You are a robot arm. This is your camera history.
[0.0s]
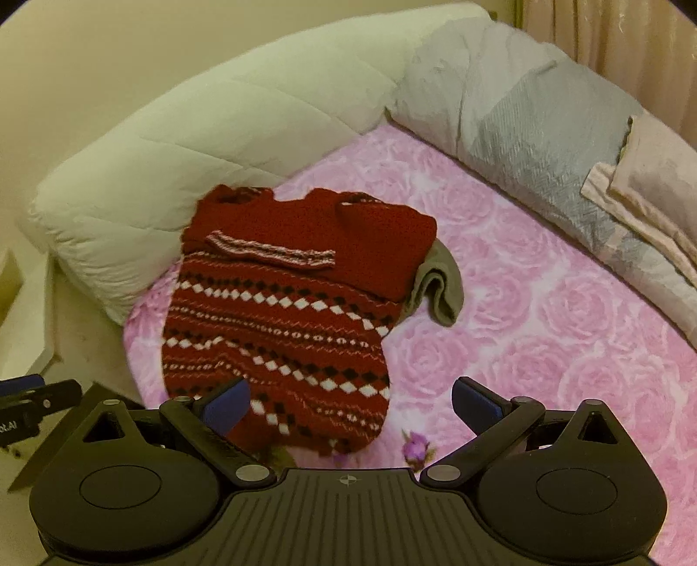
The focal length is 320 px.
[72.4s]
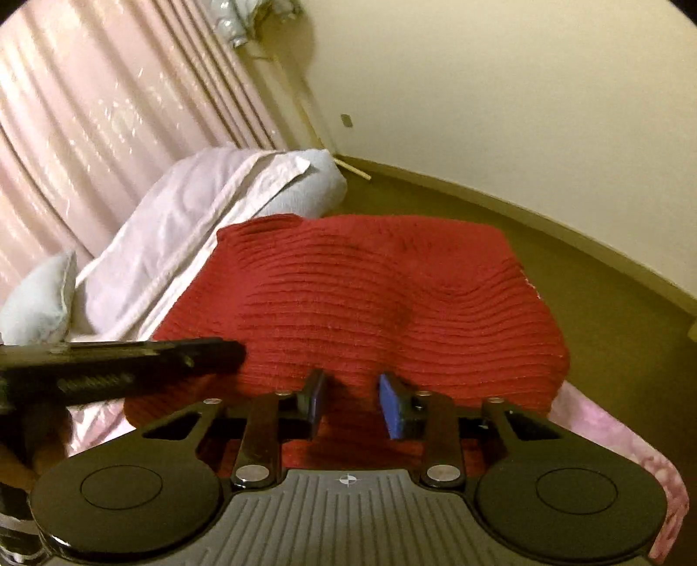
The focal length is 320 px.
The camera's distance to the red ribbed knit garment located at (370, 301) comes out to 18.0 cm.
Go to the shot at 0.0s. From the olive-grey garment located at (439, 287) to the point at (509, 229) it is 19.7 cm.
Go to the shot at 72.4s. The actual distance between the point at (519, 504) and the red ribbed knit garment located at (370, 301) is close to 14.2 cm.
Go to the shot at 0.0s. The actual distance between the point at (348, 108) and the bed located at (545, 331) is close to 60.2 cm.
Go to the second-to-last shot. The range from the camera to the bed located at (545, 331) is 39.3 cm.
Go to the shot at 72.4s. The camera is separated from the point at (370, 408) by 14.6 cm.
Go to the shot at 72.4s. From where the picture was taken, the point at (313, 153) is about 63.9 cm away.
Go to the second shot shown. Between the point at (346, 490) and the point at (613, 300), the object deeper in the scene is the point at (613, 300).
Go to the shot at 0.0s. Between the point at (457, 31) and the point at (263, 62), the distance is 45.8 cm.
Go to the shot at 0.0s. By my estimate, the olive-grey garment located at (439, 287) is 42.6 cm from the camera.
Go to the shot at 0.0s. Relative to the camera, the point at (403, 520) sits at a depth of 4.4 cm.
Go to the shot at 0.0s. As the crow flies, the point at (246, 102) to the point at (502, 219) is 52.0 cm.
